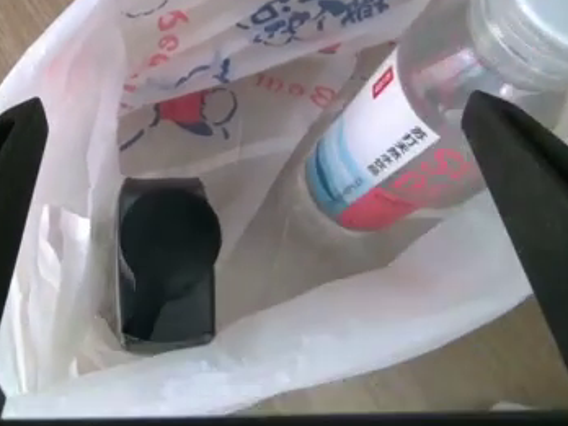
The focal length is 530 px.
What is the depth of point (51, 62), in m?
0.22
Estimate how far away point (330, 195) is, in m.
0.25
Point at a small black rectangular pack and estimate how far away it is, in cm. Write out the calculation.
Position in the image: (165, 255)
Opposite edges: (120, 266), (215, 264)
Span in pixels = √((215 - 120)² + (266 - 264)²) = 95 px
True span ≈ 2.8 cm
Depth = focal length × true span / span in pixels = 530 × 2.8 / 95 = 15.6 cm
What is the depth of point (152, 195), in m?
0.17
